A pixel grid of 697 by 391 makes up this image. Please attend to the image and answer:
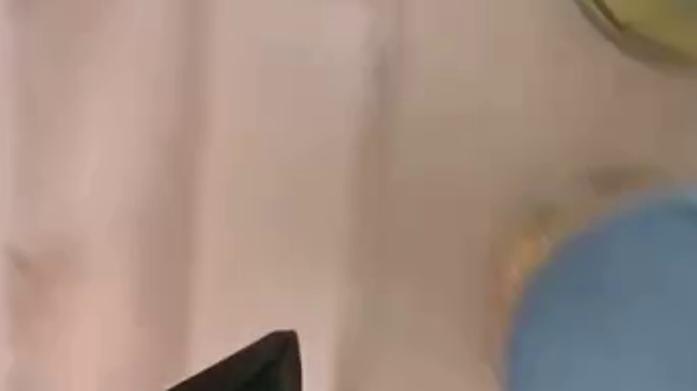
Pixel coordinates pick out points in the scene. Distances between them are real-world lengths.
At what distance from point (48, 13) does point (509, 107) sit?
12.7cm

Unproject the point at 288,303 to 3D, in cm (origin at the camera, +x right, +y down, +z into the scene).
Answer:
(-1.7, 3.2, 19.6)

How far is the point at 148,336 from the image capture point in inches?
7.93

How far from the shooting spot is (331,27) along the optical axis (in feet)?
0.612

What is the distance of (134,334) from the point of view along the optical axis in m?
0.202

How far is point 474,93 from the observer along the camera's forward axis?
0.462 ft

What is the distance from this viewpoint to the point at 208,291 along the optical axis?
7.80 inches

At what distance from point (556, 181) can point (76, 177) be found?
0.432 ft

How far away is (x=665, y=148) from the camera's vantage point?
0.452 feet

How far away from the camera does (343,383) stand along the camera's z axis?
0.648ft

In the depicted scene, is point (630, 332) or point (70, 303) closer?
point (630, 332)

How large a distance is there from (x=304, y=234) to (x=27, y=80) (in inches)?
3.29

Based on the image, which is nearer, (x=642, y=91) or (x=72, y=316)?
(x=642, y=91)

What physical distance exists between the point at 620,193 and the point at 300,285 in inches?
3.76

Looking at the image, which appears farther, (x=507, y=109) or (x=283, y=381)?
(x=507, y=109)

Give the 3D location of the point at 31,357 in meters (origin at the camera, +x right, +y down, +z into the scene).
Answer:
(-0.090, 0.047, 0.205)

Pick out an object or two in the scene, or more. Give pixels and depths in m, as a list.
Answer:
- flat grey lid [673, 371]: 0.134 m

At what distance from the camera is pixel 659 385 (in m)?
0.134
